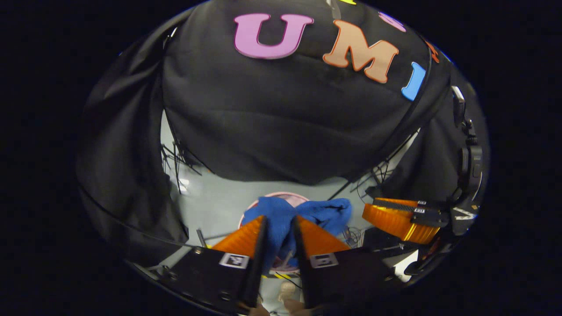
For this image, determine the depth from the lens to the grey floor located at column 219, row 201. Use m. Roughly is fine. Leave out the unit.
1.05

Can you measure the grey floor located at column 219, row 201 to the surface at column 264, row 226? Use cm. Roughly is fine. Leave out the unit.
110

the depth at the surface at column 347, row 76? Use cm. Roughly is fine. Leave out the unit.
42

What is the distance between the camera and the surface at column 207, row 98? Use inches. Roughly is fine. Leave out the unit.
21

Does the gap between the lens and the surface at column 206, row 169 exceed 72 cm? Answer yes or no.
Yes

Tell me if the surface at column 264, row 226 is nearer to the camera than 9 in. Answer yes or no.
Yes

